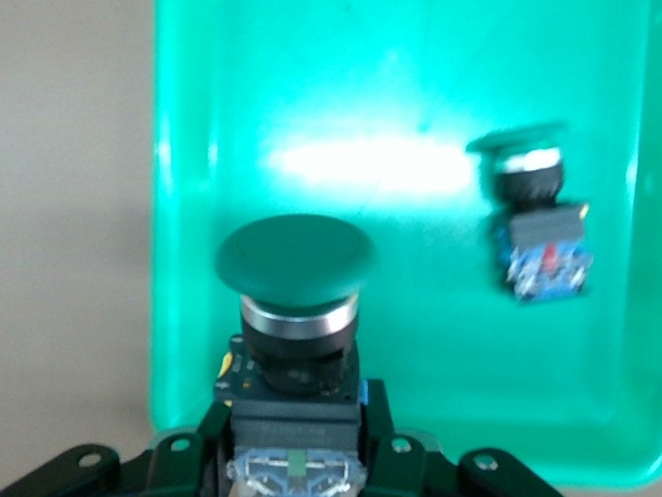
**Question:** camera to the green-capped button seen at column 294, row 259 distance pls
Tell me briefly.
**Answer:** Depth: 4.8 inches.

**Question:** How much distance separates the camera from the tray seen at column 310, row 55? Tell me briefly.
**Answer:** Approximately 9.4 inches.

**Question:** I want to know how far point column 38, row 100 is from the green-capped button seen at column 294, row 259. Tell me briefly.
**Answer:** Estimated: 8.1 inches.

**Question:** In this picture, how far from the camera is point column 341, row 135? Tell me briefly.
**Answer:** Looks like 9.5 inches.

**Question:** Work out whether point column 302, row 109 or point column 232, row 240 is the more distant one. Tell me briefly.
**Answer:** I think point column 302, row 109.

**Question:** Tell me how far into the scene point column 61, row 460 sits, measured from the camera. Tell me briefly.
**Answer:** 4.4 inches.

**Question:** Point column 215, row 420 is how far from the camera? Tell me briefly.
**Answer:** I'd say 5.2 inches.

